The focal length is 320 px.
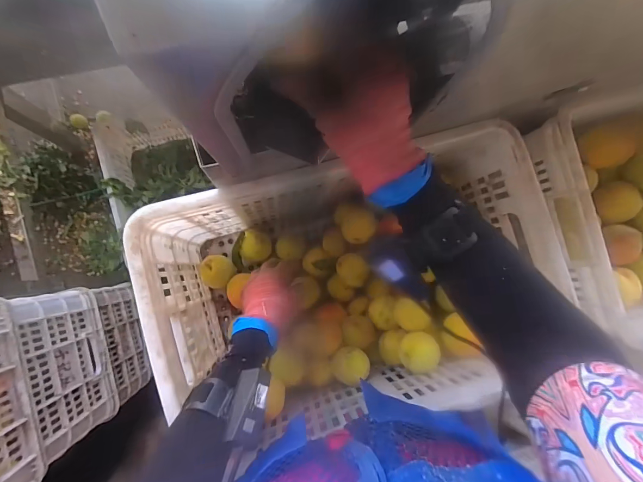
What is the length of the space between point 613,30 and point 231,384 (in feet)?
2.809

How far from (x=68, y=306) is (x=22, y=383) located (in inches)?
8.55

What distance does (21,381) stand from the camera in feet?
1.879

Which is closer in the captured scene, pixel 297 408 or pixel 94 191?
pixel 297 408

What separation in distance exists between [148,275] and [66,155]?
1263mm

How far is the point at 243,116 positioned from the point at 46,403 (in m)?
0.714

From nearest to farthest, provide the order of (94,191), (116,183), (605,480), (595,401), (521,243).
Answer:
(605,480), (595,401), (521,243), (116,183), (94,191)

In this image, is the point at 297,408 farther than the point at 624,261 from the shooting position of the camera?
No

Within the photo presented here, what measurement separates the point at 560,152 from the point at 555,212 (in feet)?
0.318

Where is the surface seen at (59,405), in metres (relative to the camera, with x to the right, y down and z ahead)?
(-0.537, 0.337, 0.660)

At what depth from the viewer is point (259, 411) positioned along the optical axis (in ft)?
1.048

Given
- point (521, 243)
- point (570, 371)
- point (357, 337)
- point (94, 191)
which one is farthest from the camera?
point (94, 191)

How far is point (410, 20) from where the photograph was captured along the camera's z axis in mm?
219

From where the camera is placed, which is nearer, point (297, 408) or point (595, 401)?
point (595, 401)

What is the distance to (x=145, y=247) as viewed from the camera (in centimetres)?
38.1

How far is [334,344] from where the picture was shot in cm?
56.4

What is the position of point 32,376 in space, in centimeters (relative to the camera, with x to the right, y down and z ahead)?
(-54.5, 25.5, 60.7)

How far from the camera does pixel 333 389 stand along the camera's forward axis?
548mm

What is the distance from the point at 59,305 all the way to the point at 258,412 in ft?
2.218

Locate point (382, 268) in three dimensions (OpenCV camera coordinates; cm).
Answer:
(5.4, 2.4, 28.9)

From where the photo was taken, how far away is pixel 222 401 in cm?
33.6

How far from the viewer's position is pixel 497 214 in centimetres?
51.5

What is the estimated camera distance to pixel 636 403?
20.9cm
